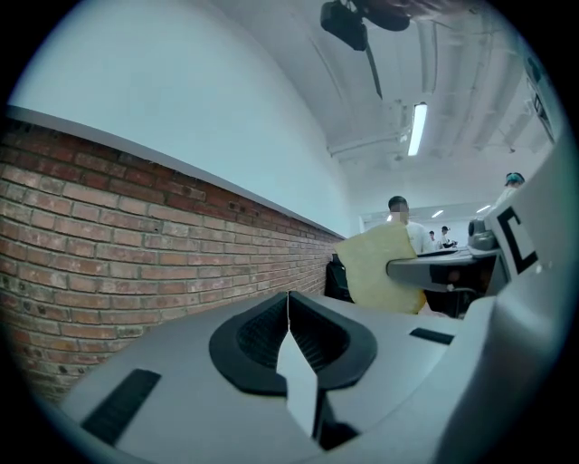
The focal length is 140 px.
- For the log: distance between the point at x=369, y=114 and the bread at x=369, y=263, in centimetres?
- Close to 265.2cm.
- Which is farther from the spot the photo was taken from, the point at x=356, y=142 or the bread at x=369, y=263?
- The farther one is the point at x=356, y=142.
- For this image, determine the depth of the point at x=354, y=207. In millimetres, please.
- Roughly 3374mm.
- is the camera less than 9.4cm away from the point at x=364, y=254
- no
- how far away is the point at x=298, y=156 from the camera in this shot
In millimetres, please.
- Looks like 1092mm.
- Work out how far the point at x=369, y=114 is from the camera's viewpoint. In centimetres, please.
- It's about 160.7cm away.
